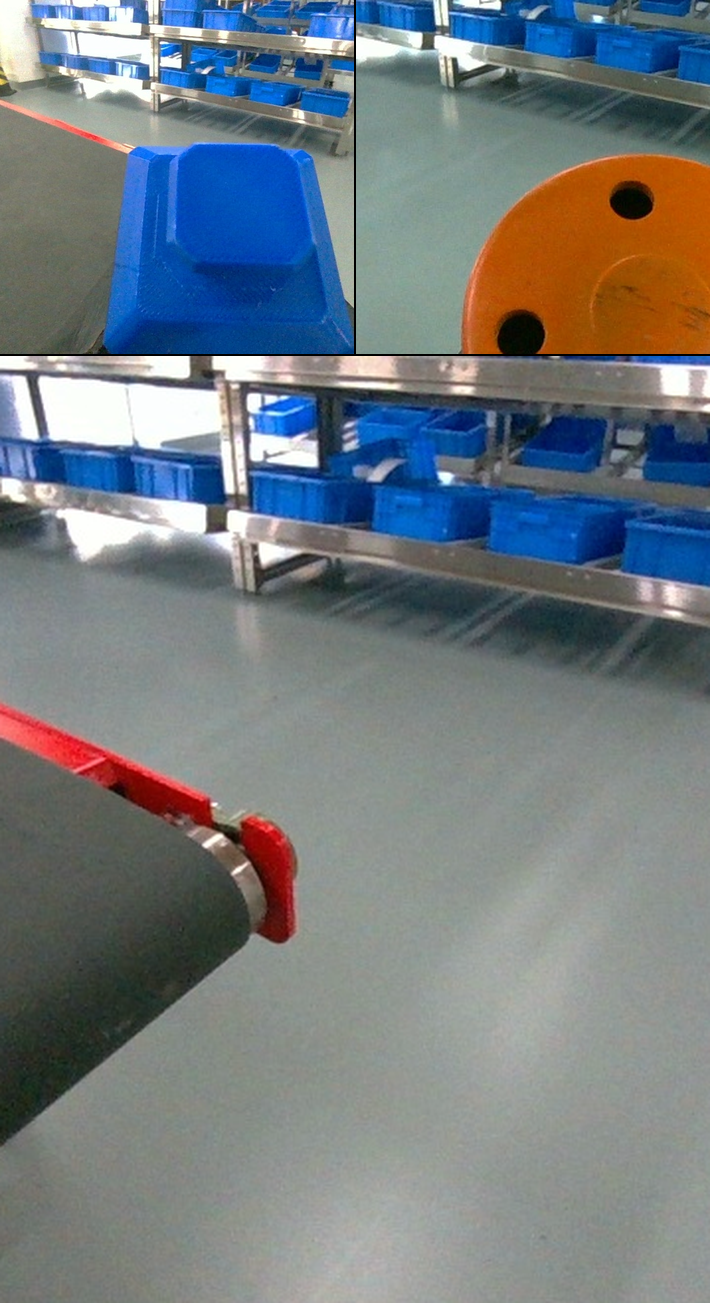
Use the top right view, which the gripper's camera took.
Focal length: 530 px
Under 0.14 metres from the camera, the round orange cap at x=655, y=334? (Y/N) -> Y
Under 0.029 metres from the camera, the spot at x=565, y=258? (Y/N) -> N
Under 0.05 metres from the camera, the spot at x=520, y=270? (Y/N) -> N
Under 0.13 metres from the camera, the spot at x=651, y=305? (Y/N) -> Y
